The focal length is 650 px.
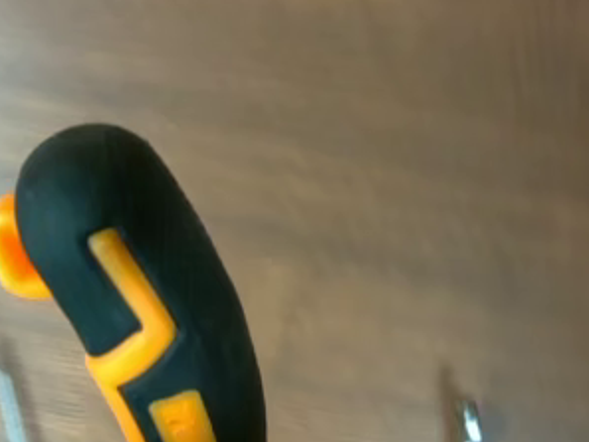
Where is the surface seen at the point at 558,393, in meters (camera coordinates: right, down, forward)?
(0.108, 0.072, 0.280)

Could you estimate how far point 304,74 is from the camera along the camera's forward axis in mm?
267

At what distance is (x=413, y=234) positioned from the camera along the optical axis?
10.75 inches

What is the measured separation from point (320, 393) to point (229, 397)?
21.3 centimetres

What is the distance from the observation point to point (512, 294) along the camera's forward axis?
0.276 m

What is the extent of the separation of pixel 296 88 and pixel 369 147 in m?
0.038

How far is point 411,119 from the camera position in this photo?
0.885 ft

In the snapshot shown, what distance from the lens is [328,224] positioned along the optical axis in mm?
271

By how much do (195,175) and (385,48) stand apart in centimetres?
9.2

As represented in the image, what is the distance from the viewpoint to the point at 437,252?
0.898ft

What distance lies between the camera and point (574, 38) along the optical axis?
0.270 metres

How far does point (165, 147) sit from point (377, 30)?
0.098 m

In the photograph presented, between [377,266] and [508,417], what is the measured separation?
0.276 feet

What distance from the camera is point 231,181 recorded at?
10.58 inches

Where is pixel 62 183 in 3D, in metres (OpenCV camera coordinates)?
(-0.023, -0.004, 0.061)

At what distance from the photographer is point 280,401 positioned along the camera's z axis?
276 mm

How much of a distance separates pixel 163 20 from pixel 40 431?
0.187 metres

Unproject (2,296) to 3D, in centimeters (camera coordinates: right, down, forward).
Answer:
(-12.8, 3.3, 26.8)
